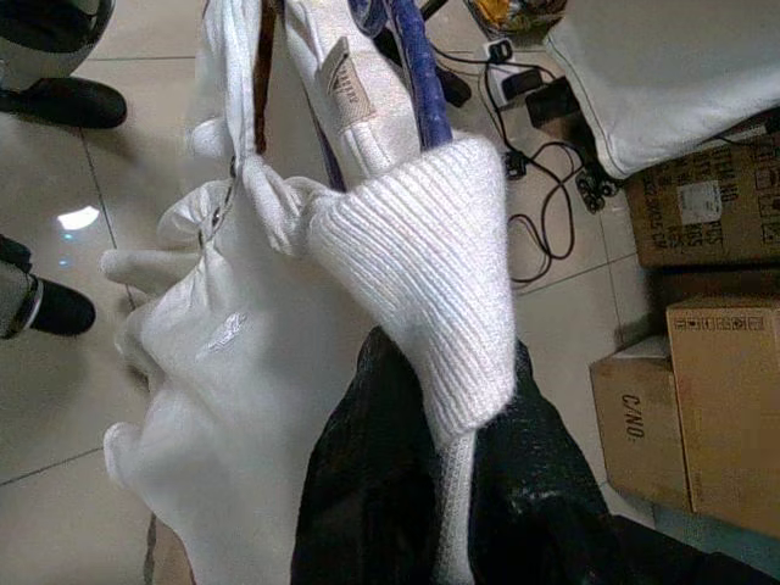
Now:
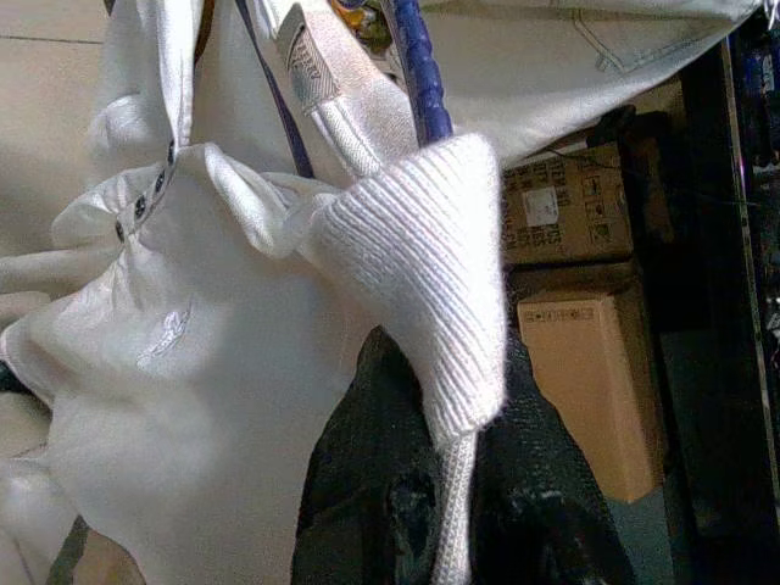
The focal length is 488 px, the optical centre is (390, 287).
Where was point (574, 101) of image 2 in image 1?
[771, 76]
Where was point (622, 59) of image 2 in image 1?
out of view
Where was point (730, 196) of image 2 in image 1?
out of view
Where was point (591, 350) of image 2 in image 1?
[761, 364]
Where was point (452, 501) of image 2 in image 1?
moved
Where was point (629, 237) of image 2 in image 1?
out of view
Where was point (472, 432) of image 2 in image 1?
moved
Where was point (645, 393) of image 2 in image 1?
out of view
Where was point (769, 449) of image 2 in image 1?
out of view
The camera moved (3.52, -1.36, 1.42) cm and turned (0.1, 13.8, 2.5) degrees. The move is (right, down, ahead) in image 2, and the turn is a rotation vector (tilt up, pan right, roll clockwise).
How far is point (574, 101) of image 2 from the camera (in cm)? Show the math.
In image 1: (771, 76)
Lens distortion: small
Corrected for the turn = (771, 76) rotated by (-0.1, -13.8, -2.5) degrees = (601, 93)
Shift in x = 601 - 574 = 27 px
Pixels from centre = 601 - 390 = 211 px
Depth = (focal length × move right - pixels from centre × move ahead) / shift = (488 × 3.52 - 211 × 1.42) / 27 = (1717.76 - 299.62) / 27 = 1418.14 / 27 = 52.5 cm
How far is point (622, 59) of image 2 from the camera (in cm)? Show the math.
In image 1: out of view, so can't triangulate
Estimated depth ≈ 48.4 cm
